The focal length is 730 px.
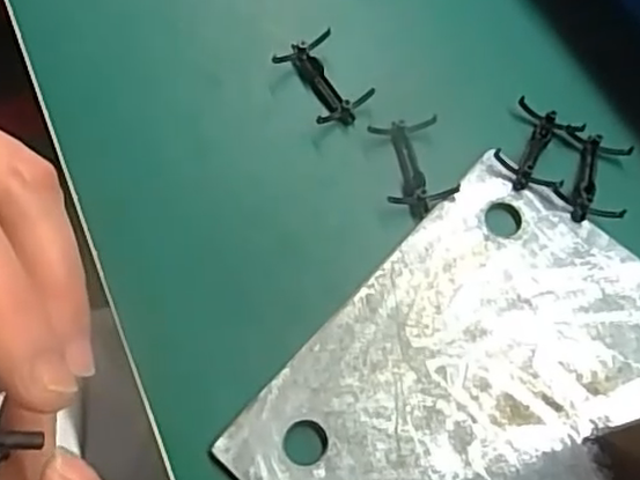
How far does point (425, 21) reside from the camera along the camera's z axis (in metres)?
0.404

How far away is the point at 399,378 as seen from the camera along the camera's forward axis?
0.314 metres

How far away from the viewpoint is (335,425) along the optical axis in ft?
0.999

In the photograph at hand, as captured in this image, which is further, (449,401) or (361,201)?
(361,201)

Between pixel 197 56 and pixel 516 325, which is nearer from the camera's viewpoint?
pixel 516 325

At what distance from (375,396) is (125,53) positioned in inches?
8.58

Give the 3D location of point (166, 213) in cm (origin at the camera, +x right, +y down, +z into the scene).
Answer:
(-7.3, -1.3, 34.9)

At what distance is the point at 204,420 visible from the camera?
305mm

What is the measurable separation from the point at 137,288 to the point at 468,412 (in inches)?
6.14

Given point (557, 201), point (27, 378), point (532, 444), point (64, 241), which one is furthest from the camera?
point (557, 201)

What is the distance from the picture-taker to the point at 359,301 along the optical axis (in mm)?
327

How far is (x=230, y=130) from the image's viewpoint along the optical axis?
0.371m

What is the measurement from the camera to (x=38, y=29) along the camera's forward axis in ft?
1.278

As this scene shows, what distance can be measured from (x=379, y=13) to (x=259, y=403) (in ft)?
0.742

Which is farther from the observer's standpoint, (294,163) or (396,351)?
(294,163)

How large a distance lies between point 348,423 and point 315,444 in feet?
0.054

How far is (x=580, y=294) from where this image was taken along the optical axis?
334 millimetres

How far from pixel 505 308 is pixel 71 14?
10.80 inches

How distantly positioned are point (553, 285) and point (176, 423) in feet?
0.589

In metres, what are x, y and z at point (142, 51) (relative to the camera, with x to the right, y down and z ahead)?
(-0.093, -0.099, 0.383)

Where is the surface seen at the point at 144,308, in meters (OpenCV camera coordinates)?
(-0.078, 0.030, 0.326)

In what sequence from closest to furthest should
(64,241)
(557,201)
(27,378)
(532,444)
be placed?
1. (27,378)
2. (64,241)
3. (532,444)
4. (557,201)

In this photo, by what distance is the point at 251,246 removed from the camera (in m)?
0.343
